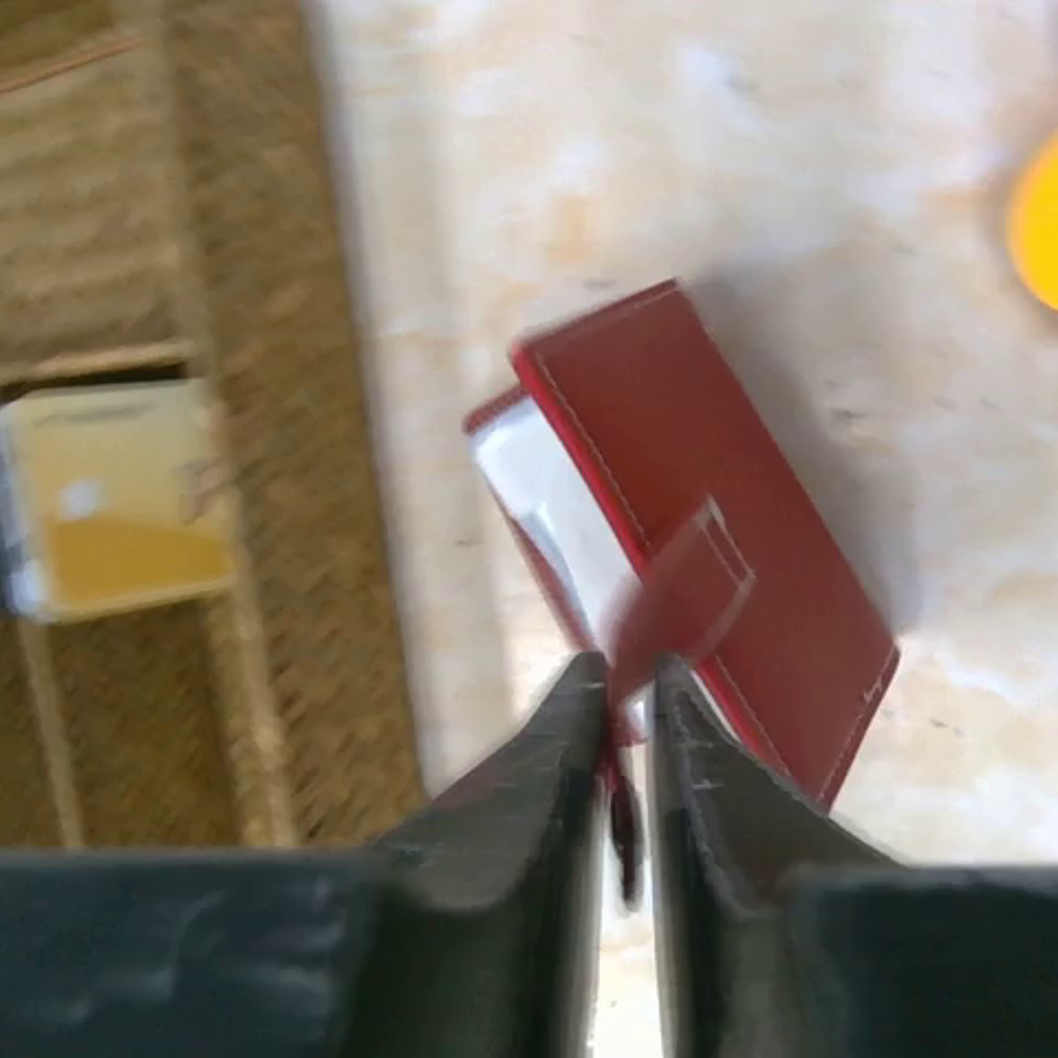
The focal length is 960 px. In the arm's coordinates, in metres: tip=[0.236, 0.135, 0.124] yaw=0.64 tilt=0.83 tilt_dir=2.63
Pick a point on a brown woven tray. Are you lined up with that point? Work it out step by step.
Brown woven tray: pixel (25, 197)
Where the gripper would land if it went straight down: (802, 565)
Error right in the image ≈ -0.269 m
Error up in the image ≈ 0.111 m
Image right, in the arm's axes = (cos(yaw), sin(yaw)) = (cos(0.64), sin(0.64)) = (0.802, 0.597)
Image up, in the arm's axes = (-sin(yaw), cos(yaw)) = (-0.597, 0.802)
Move = error right × image right + error up × image up = -0.269 × (0.802, 0.597) + 0.111 × (-0.597, 0.802) = (-0.282, -0.072) m
Goal = tip + move = (0.236, 0.135) + (-0.282, -0.072) = (-0.046, 0.063) m
Length of the move = √((-0.282)² + (-0.072)²) = 0.291 m
Lined up (within 0.02 m)? 0.291 ≥ 0.02, so no
